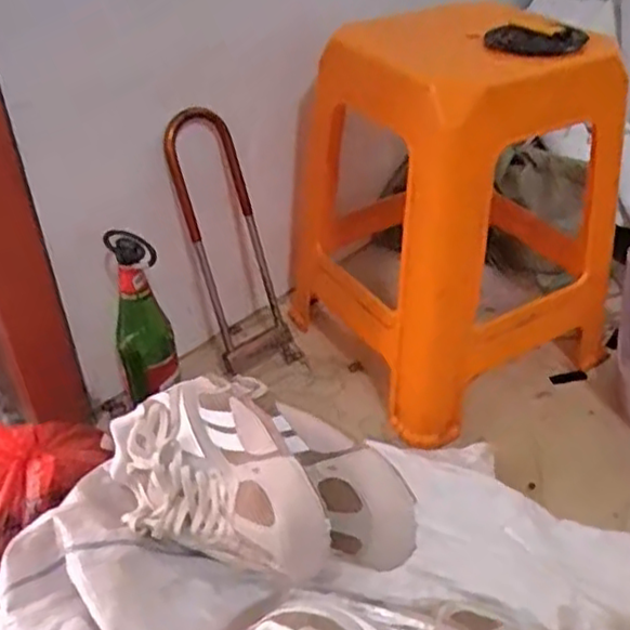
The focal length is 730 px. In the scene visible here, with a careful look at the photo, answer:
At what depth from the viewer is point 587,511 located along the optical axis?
889mm

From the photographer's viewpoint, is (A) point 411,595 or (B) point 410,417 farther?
(B) point 410,417

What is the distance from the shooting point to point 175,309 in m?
1.196

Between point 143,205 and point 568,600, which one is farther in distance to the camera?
point 143,205

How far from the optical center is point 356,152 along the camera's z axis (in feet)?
3.499

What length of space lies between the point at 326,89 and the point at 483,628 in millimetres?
665

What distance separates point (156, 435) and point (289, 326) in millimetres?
462

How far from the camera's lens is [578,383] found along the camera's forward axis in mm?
1048

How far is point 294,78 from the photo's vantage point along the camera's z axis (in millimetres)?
1029

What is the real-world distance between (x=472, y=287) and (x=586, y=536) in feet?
1.033

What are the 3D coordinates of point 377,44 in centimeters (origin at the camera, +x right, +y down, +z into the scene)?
(8.2, -35.4, 94.3)

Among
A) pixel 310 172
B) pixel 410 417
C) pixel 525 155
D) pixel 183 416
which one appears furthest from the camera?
pixel 525 155

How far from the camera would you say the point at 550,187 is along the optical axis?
1.201 meters

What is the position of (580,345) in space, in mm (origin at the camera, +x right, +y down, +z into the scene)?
(386, 45, 1046)

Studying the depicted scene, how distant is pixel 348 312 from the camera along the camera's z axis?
4.058ft

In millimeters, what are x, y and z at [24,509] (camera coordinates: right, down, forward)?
(-304, 203, 773)

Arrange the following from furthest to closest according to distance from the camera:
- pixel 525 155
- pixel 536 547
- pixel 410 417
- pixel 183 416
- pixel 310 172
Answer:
pixel 525 155, pixel 310 172, pixel 410 417, pixel 536 547, pixel 183 416

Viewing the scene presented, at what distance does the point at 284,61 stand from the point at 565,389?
2.017 ft

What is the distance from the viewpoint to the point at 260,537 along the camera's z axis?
0.601m

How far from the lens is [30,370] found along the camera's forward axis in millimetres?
1145

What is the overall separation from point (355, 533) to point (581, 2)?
1166mm

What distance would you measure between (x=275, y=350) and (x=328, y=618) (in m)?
0.545
